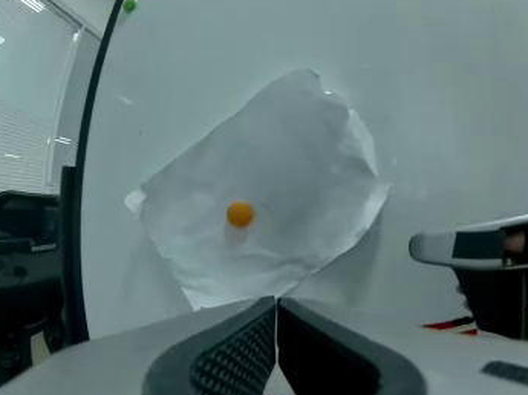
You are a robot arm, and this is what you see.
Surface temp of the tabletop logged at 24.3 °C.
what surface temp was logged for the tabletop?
24.3 °C
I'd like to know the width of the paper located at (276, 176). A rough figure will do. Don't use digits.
twenty-one centimetres
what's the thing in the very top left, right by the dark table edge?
small green round object
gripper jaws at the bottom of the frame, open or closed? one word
closed
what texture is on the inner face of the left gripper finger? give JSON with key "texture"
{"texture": "crosshatched grid"}
